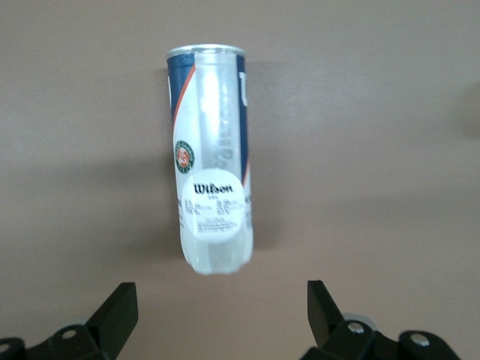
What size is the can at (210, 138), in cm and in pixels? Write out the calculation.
True size: about 20.8 cm
Endpoints: (205, 44), (218, 272)
Size in the image = sqrt((218 - 205)^2 + (272 - 44)^2) = 228 px
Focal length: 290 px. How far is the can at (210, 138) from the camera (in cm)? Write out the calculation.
Depth = focal length * true size / size in the image = 290 * 20.8 / 228 = 26.5 cm
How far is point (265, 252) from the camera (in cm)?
35.0
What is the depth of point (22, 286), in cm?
35.3
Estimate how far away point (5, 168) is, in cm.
32.6
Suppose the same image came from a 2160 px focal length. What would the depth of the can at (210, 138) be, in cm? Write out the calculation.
Depth = focal length * true size / size in the image = 2160 * 20.8 / 228 = 197.1 cm
